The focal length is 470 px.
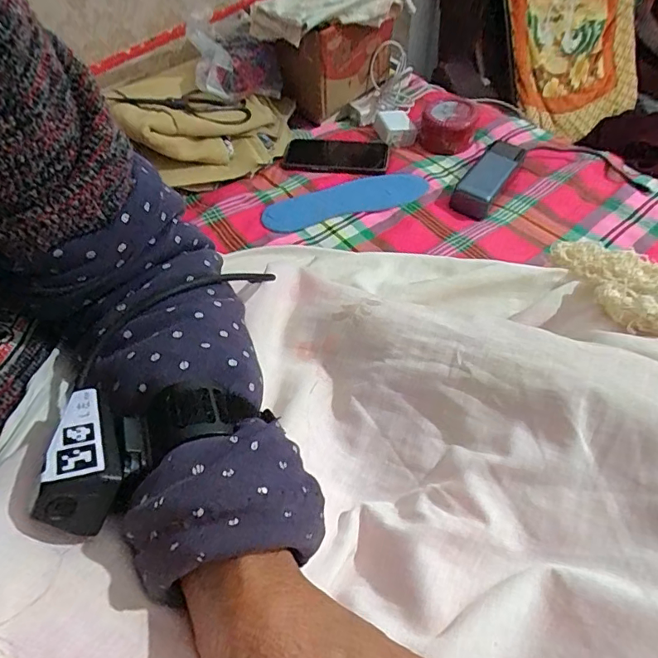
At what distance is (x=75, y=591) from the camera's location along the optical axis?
0.19 meters

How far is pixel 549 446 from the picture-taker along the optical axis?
0.27 meters

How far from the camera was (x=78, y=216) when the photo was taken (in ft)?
0.76

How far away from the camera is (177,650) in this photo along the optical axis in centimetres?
18.7

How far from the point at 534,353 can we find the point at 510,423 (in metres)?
0.05

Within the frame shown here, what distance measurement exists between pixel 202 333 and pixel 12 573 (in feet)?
0.44

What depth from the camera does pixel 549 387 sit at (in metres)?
0.28

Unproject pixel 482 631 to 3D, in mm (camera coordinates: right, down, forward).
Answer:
(72, 141, 218)

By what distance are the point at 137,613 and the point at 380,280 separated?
15.39 inches

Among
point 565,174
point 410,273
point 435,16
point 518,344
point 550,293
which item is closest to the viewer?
point 518,344

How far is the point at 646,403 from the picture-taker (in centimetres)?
27.0

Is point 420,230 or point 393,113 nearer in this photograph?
point 420,230

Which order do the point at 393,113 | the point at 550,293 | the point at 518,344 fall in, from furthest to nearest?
the point at 393,113 → the point at 550,293 → the point at 518,344

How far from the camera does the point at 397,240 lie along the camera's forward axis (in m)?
0.62

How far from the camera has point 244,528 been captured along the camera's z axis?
0.595 feet

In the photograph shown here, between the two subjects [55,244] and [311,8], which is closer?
[55,244]

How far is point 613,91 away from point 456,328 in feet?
3.87

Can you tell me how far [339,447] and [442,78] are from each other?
3.531ft

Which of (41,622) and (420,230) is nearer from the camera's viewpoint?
(41,622)

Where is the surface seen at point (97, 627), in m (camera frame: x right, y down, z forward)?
(-0.089, 0.115, 0.178)

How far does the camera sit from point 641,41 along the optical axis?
4.211 feet

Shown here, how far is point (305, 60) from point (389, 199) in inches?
12.03

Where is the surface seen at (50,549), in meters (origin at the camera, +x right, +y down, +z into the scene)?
(-0.118, 0.093, 0.197)
